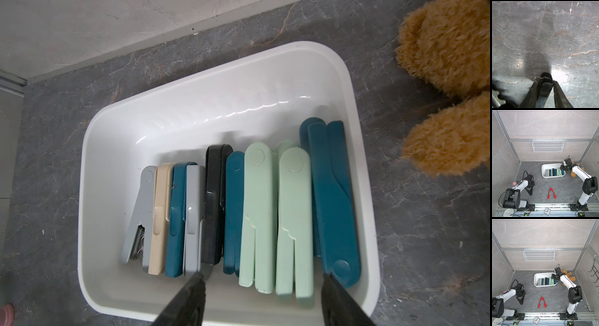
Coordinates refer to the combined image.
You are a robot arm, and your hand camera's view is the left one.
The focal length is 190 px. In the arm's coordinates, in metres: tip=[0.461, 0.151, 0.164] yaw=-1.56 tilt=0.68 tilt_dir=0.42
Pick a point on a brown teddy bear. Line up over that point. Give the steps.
Brown teddy bear: pixel (476, 88)
Where the gripper would land: (296, 244)
Gap right in the image: about 0.152 m
Gap up in the image: about 0.127 m
Image right, in the arm's axes = (cos(yaw), sin(yaw)) = (cos(-1.56), sin(-1.56)) = (0.011, -1.000)
Image up, in the arm's axes = (-sin(yaw), cos(yaw)) = (1.000, 0.011)
Move = gap right * image right + gap up * image up = 0.152 * (0.011, -1.000) + 0.127 * (1.000, 0.011) = (0.129, -0.151) m
Goal = tip + move = (0.461, 0.151) + (0.129, -0.151) = (0.590, 0.000) m
Distance to move = sqrt(0.129^2 + (-0.151)^2) = 0.199 m
Lined up already (within 0.02 m)? 0.199 >= 0.02, so no
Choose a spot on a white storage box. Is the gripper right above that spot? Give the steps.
White storage box: pixel (209, 98)
Where the gripper would land: (296, 244)
Gap right in the image: about -0.107 m
Gap up in the image: about 0.157 m
Image right, in the arm's axes = (cos(yaw), sin(yaw)) = (cos(-1.56), sin(-1.56)) = (0.011, -1.000)
Image up, in the arm's axes = (-sin(yaw), cos(yaw)) = (1.000, 0.011)
Move = gap right * image right + gap up * image up = -0.107 * (0.011, -1.000) + 0.157 * (1.000, 0.011) = (0.156, 0.109) m
Goal = tip + move = (0.461, 0.151) + (0.156, 0.109) = (0.617, 0.260) m
Distance to move = sqrt(0.156^2 + 0.109^2) = 0.190 m
Lined up (within 0.02 m)? 0.190 >= 0.02, so no
